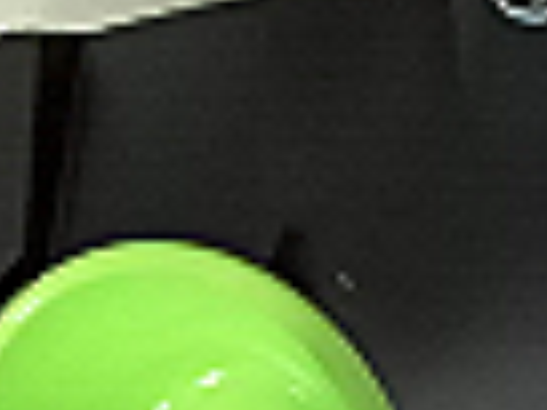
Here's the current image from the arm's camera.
camera-to-surface at (430, 269) distance = 0.412 metres
straight-line distance the surface at (502, 28) to the surface at (84, 20) = 0.602 metres
the surface at (84, 20) range from camera = 0.894 metres
distance from the surface at (406, 28) to the surface at (116, 180) = 0.243 metres
the surface at (502, 28) depth from viewpoint = 0.426 metres
the surface at (414, 325) camera distance = 0.408 metres
measured distance the surface at (542, 4) to the surface at (430, 269) = 0.165 metres
distance camera to the surface at (406, 28) = 0.449 metres
